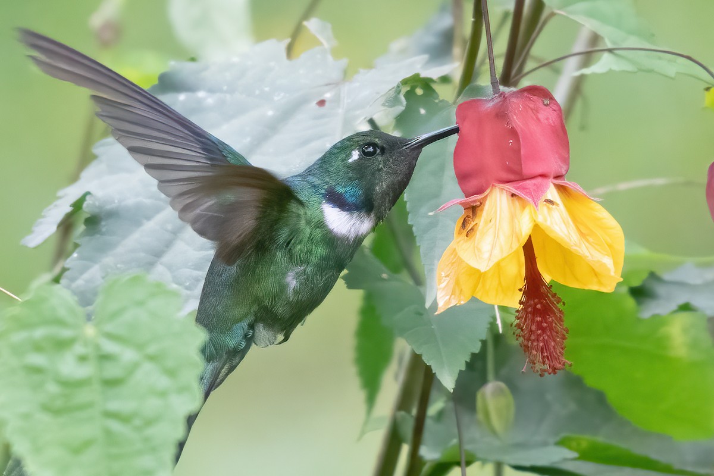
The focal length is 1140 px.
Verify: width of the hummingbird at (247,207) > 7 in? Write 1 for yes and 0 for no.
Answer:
0
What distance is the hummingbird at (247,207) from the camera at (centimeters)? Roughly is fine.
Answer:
25 cm
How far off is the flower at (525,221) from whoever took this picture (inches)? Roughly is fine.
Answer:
9 in
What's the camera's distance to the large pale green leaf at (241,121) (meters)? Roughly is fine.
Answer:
0.28 m
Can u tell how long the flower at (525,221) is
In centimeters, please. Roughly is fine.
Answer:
6 cm
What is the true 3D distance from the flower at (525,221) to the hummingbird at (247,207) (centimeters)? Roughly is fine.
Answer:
6 cm
